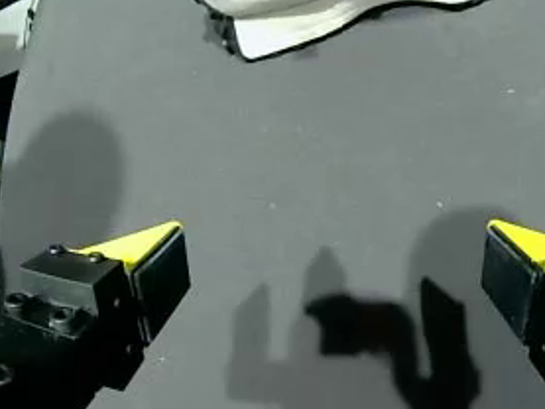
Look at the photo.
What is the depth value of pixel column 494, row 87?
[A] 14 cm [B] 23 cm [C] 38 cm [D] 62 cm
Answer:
B
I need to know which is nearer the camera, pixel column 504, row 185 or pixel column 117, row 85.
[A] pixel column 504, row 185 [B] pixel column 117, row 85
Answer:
A
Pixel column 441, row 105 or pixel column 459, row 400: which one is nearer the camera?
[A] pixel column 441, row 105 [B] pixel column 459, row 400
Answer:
B
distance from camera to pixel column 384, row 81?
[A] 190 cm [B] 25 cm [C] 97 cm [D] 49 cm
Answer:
B
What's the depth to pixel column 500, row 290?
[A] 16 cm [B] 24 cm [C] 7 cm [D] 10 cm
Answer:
D
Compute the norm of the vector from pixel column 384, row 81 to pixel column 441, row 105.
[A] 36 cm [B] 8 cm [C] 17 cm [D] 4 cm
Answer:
D
